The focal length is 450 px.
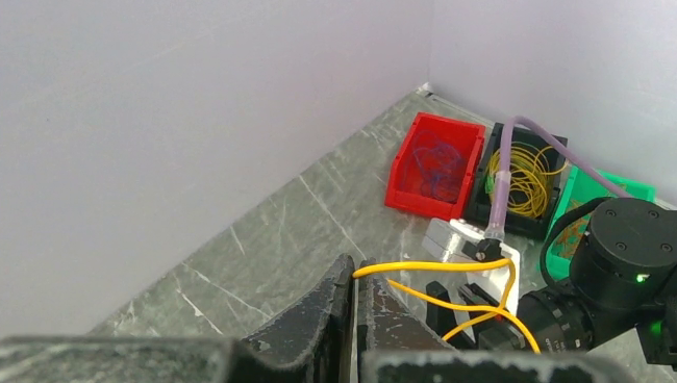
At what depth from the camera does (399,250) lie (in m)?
0.679

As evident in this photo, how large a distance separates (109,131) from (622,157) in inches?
31.15

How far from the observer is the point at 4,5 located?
0.421 metres

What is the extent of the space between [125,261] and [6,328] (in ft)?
0.471

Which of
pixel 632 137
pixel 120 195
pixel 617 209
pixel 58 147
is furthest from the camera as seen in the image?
pixel 632 137

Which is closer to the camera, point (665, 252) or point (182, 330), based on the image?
point (665, 252)

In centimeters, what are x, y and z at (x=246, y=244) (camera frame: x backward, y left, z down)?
(-71.4, 14.2, 8.3)

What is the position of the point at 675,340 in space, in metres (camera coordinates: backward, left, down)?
(-0.285, -0.233, 0.103)

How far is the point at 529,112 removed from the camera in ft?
2.764

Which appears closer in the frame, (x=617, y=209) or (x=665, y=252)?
(x=665, y=252)

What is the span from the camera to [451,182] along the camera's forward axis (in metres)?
0.747

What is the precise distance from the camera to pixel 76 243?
56.8cm

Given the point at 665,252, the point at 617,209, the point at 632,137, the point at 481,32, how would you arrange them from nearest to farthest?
the point at 665,252 → the point at 617,209 → the point at 632,137 → the point at 481,32

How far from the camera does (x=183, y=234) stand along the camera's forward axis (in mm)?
681

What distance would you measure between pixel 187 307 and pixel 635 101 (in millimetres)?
756

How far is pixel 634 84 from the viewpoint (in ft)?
2.214

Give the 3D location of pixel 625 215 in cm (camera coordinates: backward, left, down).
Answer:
(-28.3, -19.1, 1.6)

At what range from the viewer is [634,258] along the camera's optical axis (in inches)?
10.22

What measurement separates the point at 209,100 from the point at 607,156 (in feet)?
2.213

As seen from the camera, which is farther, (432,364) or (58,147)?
(58,147)

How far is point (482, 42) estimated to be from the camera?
32.70 inches

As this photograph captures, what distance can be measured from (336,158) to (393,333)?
75.3cm

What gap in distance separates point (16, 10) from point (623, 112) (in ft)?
2.656
